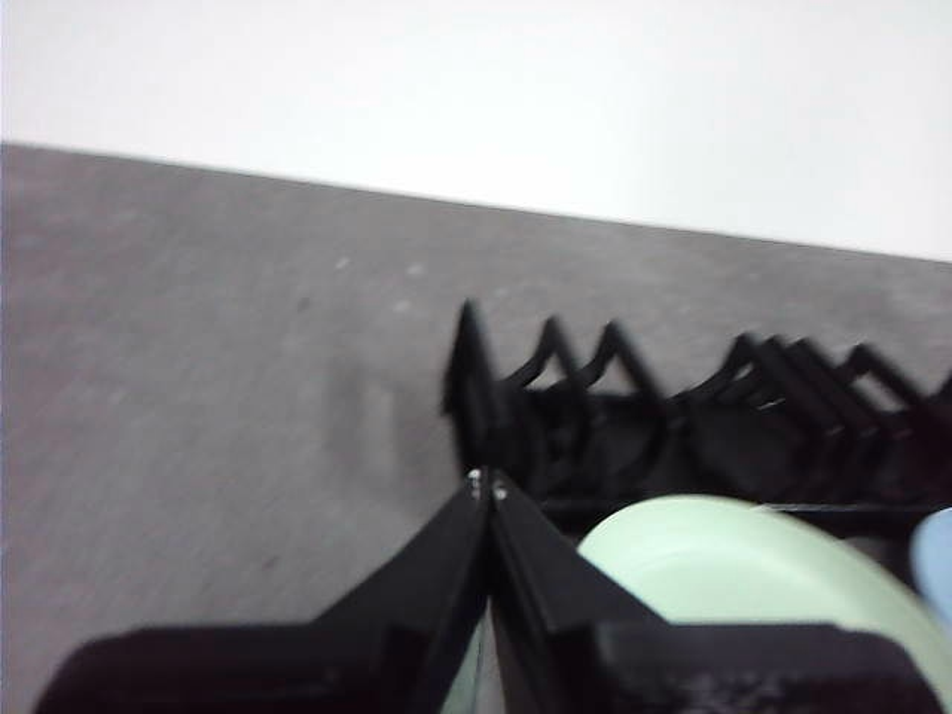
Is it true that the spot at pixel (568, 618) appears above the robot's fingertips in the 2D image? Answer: no
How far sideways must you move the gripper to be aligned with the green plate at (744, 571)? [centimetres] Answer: 13.9 centimetres to the right
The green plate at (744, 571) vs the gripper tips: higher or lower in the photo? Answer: lower
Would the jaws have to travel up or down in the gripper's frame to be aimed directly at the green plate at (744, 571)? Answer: down
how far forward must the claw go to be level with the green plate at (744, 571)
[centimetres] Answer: 18.8 centimetres
